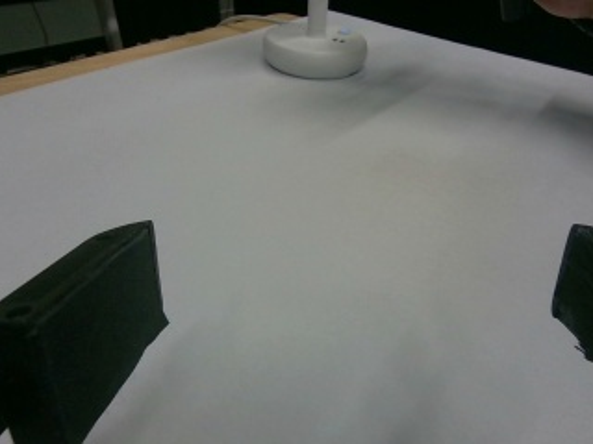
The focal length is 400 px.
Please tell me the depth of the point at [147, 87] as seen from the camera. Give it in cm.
39.0 cm from the camera.

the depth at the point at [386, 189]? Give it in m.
It's roughly 0.280 m from the lens.

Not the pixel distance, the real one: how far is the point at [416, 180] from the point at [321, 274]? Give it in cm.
Just about 12.1 cm.

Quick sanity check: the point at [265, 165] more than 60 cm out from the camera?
no

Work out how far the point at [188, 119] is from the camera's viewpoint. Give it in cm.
The depth is 34.5 cm.

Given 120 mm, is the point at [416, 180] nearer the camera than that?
no

